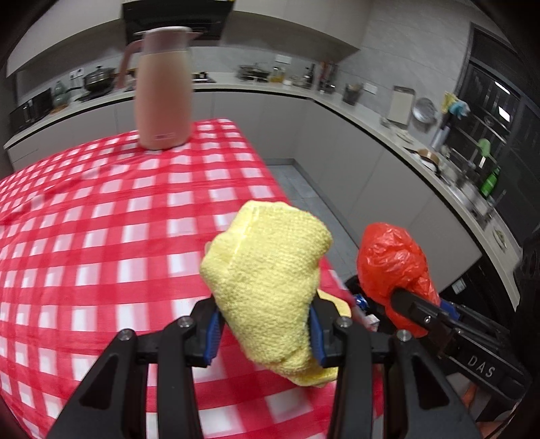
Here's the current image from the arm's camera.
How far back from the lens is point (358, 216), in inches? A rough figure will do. Around 56 inches
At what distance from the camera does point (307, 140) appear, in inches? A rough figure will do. Around 70 inches
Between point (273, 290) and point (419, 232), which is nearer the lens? Point (273, 290)
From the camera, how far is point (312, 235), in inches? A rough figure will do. Around 4 inches
